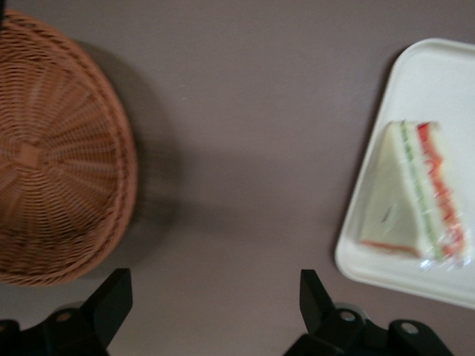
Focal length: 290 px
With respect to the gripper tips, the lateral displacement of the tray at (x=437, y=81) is 21.6 cm right.
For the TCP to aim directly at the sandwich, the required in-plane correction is 16.2 cm right and 2.8 cm up.
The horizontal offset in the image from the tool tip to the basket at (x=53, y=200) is 21.2 cm left.
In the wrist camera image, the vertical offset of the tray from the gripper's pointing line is 13.1 cm up.
